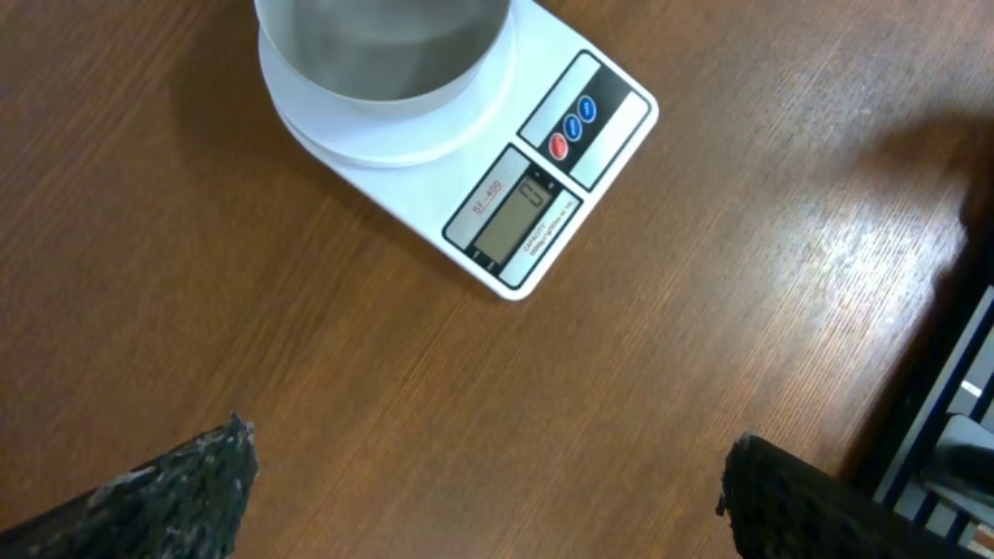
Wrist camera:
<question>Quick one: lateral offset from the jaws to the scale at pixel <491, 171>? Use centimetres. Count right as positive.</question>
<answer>-0.3</answer>
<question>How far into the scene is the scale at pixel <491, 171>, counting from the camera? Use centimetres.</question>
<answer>29.1</answer>
